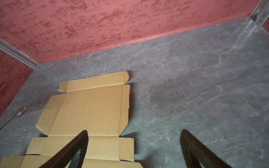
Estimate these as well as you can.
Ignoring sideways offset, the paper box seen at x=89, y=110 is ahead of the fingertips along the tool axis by 19.5 cm.
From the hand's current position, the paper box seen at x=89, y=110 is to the left.
